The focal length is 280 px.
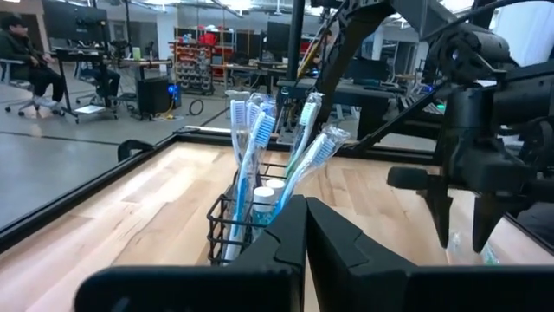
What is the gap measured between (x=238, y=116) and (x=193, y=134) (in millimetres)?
467

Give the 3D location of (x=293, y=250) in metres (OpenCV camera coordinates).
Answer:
(0.003, 0.021, 0.064)

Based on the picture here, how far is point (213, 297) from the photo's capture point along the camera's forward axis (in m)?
0.036

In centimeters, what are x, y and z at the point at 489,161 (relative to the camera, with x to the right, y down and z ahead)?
(22.6, 0.4, 29.7)

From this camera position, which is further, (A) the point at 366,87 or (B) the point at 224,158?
(A) the point at 366,87

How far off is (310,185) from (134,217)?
304mm

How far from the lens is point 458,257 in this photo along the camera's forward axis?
0.372 m

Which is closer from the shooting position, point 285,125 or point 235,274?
point 235,274

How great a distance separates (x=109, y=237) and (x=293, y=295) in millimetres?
391

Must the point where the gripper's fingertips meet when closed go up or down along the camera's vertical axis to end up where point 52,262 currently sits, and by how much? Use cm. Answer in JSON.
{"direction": "down", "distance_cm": 9.5}

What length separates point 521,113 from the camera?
29.4 centimetres

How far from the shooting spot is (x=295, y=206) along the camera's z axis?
0.094 m

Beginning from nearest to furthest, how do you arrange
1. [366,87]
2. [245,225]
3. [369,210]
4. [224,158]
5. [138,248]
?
[245,225] → [138,248] → [369,210] → [224,158] → [366,87]

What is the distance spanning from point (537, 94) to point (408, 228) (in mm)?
236

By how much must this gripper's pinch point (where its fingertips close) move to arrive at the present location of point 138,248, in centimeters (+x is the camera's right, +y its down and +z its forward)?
(-18.0, 9.0, 22.8)

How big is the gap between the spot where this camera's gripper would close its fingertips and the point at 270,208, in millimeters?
171

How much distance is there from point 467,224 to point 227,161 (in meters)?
0.461

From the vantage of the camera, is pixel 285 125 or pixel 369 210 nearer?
pixel 369 210

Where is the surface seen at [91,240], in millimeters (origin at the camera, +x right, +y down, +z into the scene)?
(-232, 102, 343)

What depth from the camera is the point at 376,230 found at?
417 millimetres

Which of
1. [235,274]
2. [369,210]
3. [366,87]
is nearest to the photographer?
[235,274]

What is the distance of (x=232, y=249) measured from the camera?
0.264m

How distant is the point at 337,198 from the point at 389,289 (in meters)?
0.472

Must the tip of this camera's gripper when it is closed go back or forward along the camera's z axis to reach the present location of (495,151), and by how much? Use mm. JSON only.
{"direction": "forward", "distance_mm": 199}

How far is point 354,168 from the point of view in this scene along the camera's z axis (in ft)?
2.090

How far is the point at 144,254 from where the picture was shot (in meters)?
0.329

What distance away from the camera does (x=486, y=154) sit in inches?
12.14
